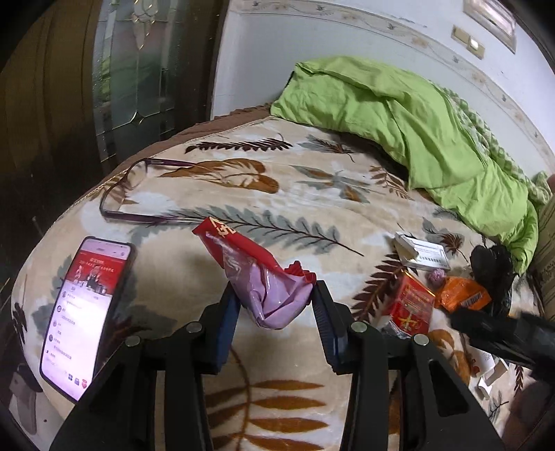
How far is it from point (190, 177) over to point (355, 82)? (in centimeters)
49.9 centimeters
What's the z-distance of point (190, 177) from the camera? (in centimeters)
28.9 centimeters
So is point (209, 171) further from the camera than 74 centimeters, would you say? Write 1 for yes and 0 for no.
0
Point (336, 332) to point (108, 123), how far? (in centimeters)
75.0 centimeters
